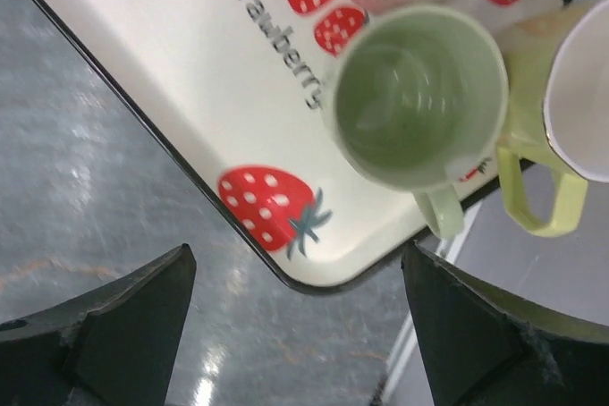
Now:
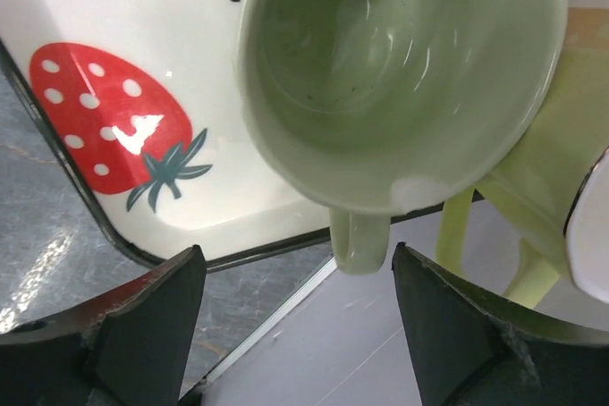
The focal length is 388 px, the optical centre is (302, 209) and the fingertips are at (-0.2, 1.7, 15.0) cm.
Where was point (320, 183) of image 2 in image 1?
[405, 183]
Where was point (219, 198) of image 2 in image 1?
[342, 232]
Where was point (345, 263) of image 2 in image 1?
[440, 231]
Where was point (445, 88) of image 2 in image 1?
[458, 104]
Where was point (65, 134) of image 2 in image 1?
[243, 221]
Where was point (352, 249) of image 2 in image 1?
[440, 214]
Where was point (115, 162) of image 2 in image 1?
[272, 229]
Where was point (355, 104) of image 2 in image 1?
[409, 135]
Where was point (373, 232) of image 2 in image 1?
[447, 199]
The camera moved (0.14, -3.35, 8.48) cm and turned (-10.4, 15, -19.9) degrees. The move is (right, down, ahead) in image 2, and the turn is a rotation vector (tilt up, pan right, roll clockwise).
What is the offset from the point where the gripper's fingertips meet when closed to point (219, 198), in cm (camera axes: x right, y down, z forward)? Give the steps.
Match in image 1: (342, 232)
Lens distortion: small
With the camera's turn undone = (342, 232) rotated by (10.4, -15, 19.9) degrees = (243, 157)
Parallax in y = 157 - 198 = -41 px
Pixels from centre = 157 - 209 = -52 px
Depth = (focal length * move down - pixels from centre * move ahead) / parallax = (388 * (-3.35) - (-52) * 8.48) / (-41) = (-1299.8 - (-440.96)) / (-41) = -858.84 / (-41) = 20.9 cm
Right of the camera = (x - centre x) * depth / focal length = (219 - 302) * 20.9 / 388 = -4.5 cm
Down from the camera = (y - centre y) * depth / focal length = (198 - 209) * 20.9 / 388 = -0.6 cm
Offset = (right, down, depth) - fingertips = (-4.5, -0.6, 20.9) - (-0.2, 1.7, 15.0) = (-4.3, -2.3, 5.9) cm
Would the fingertips close on that exact spot? no
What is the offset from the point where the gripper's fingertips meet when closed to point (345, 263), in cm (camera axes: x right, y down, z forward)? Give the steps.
Match in image 1: (440, 231)
Lens distortion: small
With the camera's turn undone = (440, 231) rotated by (10.4, -15, 19.9) degrees = (332, 188)
Parallax in y = 188 - 263 = -75 px
Pixels from centre = 188 - 209 = -21 px
Depth = (focal length * move down - pixels from centre * move ahead) / parallax = (388 * (-3.35) - (-21) * 8.48) / (-75) = (-1299.8 - (-178.08)) / (-75) = -1121.72 / (-75) = 15.0 cm
Right of the camera = (x - centre x) * depth / focal length = (345 - 302) * 15.0 / 388 = 1.7 cm
Down from the camera = (y - centre y) * depth / focal length = (263 - 209) * 15.0 / 388 = 2.1 cm
Offset = (right, down, depth) - fingertips = (1.7, 2.1, 15.0) - (-0.2, 1.7, 15.0) = (1.9, 0.4, 0.0) cm
Would the fingertips close on that exact spot? yes
